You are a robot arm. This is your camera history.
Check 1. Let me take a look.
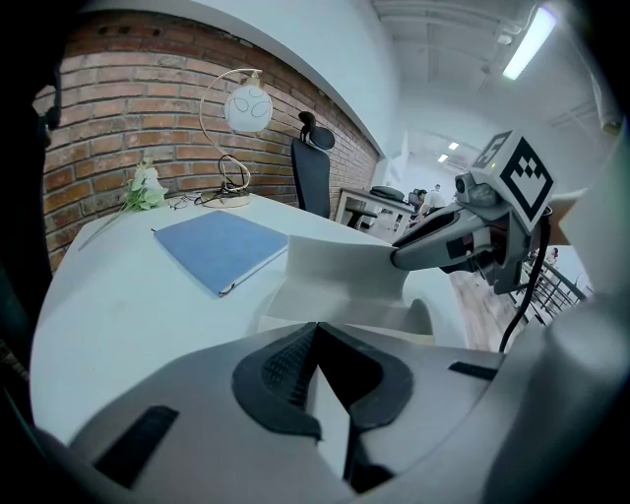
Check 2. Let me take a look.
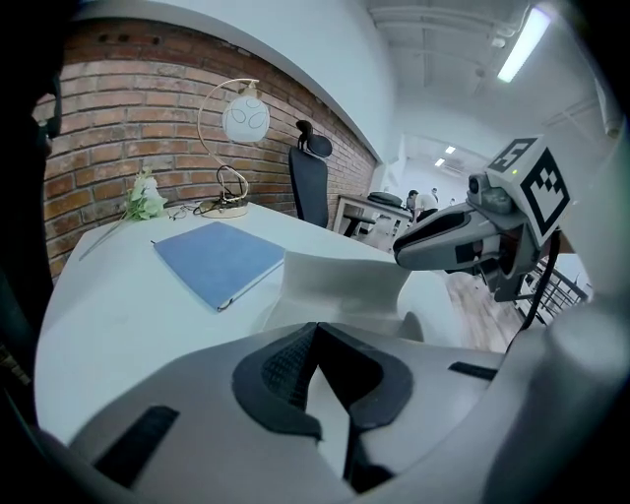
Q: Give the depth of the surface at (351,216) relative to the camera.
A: 108.8 cm.
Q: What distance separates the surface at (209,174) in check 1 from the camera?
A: 49.4 cm.
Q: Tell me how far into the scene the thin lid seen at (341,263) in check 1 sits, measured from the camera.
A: 16.0 cm.
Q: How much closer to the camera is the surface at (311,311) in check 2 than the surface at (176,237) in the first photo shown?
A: 3.1 cm.
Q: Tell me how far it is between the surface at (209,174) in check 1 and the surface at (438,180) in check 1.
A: 530.7 cm.
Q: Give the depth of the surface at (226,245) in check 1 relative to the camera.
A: 19.9 cm.
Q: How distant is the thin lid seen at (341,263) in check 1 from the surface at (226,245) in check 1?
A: 16.3 cm.
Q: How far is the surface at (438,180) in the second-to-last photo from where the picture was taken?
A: 341.6 cm.
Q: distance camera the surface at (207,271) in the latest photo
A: 17.4 cm.
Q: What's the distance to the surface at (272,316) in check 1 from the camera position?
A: 13.5 cm.
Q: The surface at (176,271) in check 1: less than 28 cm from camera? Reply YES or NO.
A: YES.
